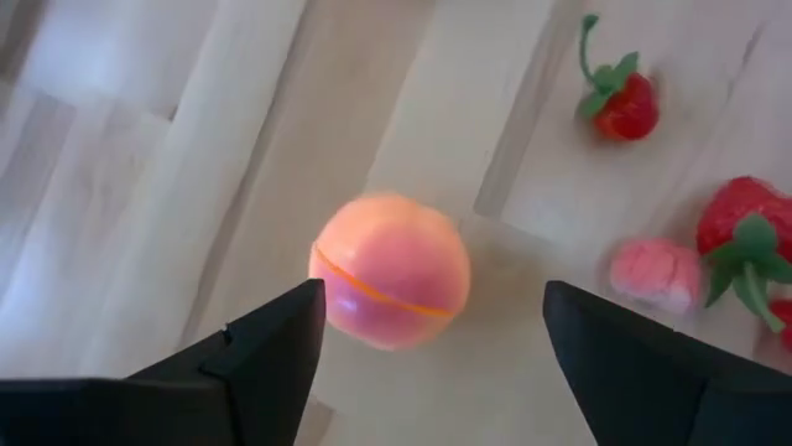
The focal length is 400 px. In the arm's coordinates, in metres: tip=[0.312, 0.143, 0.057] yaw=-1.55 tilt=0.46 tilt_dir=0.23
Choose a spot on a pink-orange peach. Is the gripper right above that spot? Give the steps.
Pink-orange peach: at (390, 269)
Where the gripper would land: (437, 291)
Error right in the picture: about -0.015 m
Error up in the picture: about 0.008 m
Picture right, in the arm's axes = (cos(yaw), sin(yaw)) = (cos(-1.55), sin(-1.55)) = (0.021, -1.000)
Picture up, in the arm's axes = (-sin(yaw), cos(yaw)) = (1.000, 0.021)
Move = error right * picture right + error up * picture up = -0.015 * (0.021, -1.000) + 0.008 * (1.000, 0.021) = (0.008, 0.015) m
Goal = tip + move = (0.312, 0.143) + (0.008, 0.015) = (0.320, 0.158) m
Length of the move = sqrt(0.008^2 + 0.015^2) = 0.017 m
Lined up (within 0.02 m)? 0.017 < 0.02, so yes
